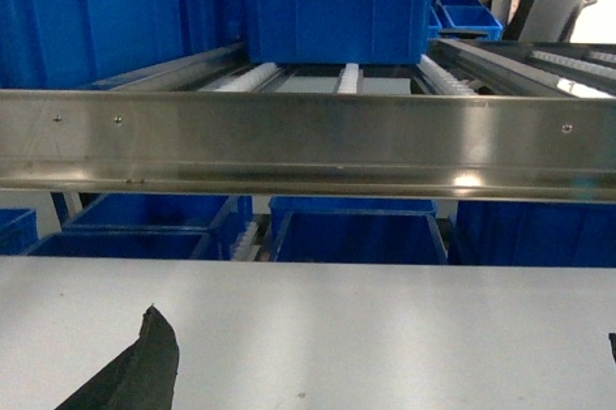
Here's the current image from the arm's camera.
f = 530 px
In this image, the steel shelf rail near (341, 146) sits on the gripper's left.
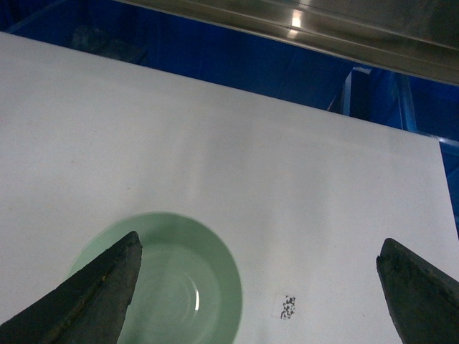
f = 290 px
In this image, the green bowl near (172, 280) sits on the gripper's left.
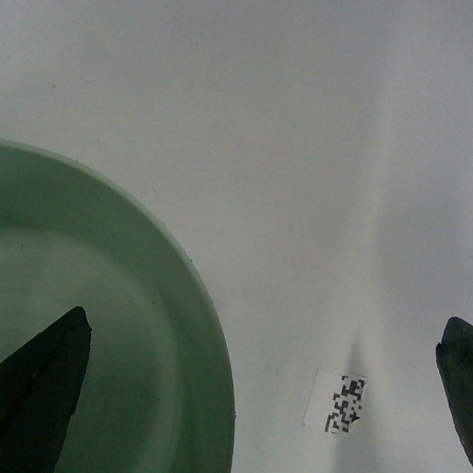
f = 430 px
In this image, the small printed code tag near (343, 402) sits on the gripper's right.
